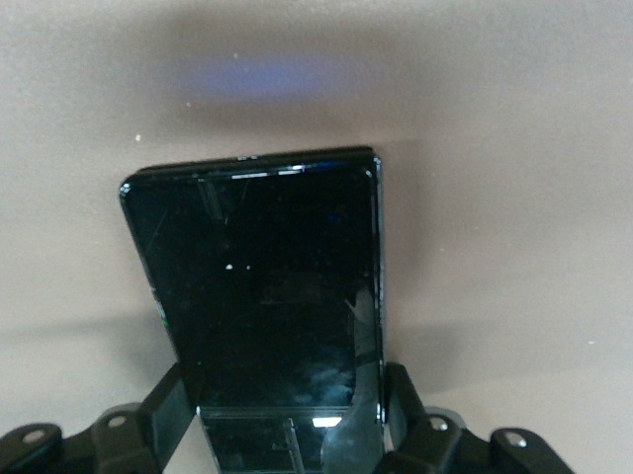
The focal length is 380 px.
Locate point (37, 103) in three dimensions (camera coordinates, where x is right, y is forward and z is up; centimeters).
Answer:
(-7.5, 10.0, 3.6)

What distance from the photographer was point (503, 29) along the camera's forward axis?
0.306 feet

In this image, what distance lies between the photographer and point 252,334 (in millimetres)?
121

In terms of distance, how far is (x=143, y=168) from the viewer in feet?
0.353

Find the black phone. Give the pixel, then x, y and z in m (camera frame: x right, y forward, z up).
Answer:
[263, 296], at (-0.017, 0.115, -0.017)

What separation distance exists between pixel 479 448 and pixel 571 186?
0.080 metres

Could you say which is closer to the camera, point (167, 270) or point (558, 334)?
point (167, 270)

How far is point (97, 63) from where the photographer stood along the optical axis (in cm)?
9.6

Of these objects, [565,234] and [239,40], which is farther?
[565,234]

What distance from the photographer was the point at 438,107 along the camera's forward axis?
0.335 ft

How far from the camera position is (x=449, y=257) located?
12.5cm

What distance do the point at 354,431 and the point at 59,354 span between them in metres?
0.114

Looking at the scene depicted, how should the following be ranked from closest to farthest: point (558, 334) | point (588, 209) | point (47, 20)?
point (47, 20)
point (588, 209)
point (558, 334)

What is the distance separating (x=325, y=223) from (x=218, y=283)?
37 millimetres

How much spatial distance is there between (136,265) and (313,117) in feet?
0.244

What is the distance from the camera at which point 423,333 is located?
0.140 meters

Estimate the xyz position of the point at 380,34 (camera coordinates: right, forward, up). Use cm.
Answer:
(1.5, 9.4, 5.0)

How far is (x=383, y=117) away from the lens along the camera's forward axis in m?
0.103
